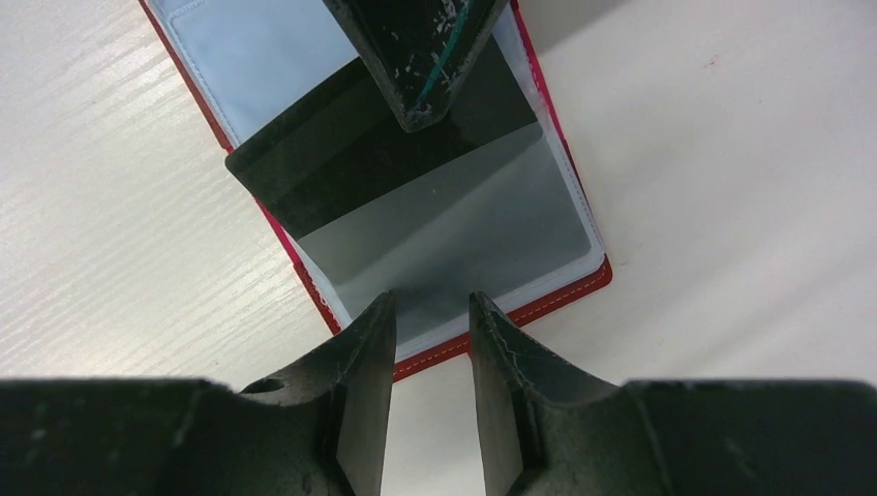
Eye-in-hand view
The along-axis distance from the fingertips to the card holder at (436, 214) works out to 0.020 m.
Lining my fingers up with the card holder at (436, 214) takes a sideways move of 0.002 m right.
